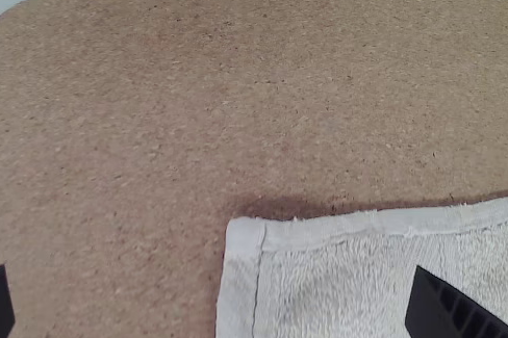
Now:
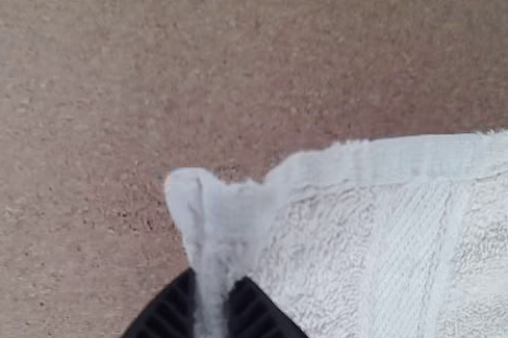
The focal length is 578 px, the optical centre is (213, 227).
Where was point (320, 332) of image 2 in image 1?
hidden
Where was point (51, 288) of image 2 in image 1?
[182, 318]
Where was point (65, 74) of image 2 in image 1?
[190, 123]
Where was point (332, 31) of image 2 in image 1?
[410, 79]
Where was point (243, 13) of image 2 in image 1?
[336, 68]
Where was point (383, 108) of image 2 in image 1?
[460, 139]
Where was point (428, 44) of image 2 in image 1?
[486, 83]
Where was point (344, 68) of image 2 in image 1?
[423, 108]
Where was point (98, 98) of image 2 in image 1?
[222, 143]
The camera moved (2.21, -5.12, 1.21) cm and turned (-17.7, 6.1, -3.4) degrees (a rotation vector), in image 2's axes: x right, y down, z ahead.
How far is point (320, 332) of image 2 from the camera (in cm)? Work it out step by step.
Match in image 1: hidden, so can't triangulate
Depth by eye ≈ 15.5 cm
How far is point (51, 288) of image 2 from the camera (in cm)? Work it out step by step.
Match in image 1: (182, 318)
Lens distortion: too large to triangulate
Depth by eye ≈ 18.3 cm
